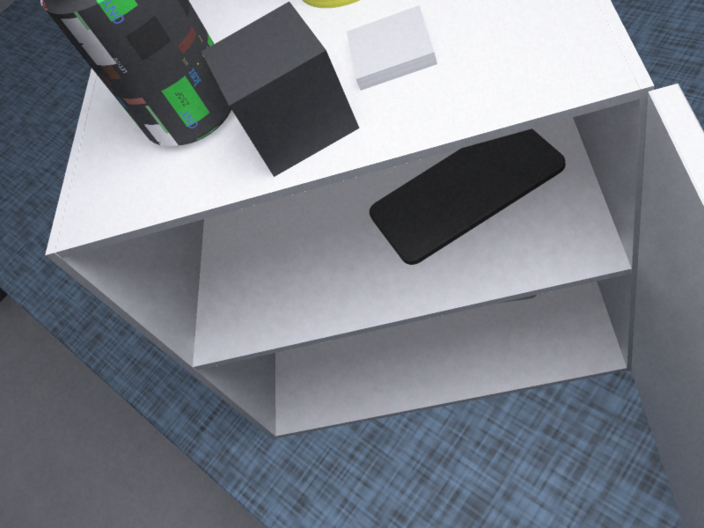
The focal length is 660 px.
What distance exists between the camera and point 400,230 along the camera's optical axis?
531mm

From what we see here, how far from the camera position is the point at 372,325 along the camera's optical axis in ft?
1.641

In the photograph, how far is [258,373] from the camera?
658 mm

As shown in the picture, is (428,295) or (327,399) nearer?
(428,295)

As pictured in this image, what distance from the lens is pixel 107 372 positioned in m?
0.785

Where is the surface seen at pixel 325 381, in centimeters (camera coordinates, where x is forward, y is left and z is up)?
(68.0, 2.8, -12.1)

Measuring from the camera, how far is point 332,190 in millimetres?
590

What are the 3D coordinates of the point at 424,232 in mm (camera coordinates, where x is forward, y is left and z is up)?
(522, -57, 25)

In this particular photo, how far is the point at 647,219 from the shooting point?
0.393 metres

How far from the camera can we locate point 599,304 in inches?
24.90

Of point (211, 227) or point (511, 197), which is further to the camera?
point (211, 227)

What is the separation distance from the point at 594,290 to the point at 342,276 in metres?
0.266

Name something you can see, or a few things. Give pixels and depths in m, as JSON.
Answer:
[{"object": "tile", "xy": [391, 47], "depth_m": 0.391}, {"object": "phone", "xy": [464, 193], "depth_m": 0.531}, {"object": "cube", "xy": [282, 88], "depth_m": 0.337}]

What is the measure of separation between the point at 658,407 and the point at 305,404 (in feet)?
1.082

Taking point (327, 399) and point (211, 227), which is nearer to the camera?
point (211, 227)

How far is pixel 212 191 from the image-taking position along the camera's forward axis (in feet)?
1.264

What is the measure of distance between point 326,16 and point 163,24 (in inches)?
5.14

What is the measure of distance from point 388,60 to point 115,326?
0.573m
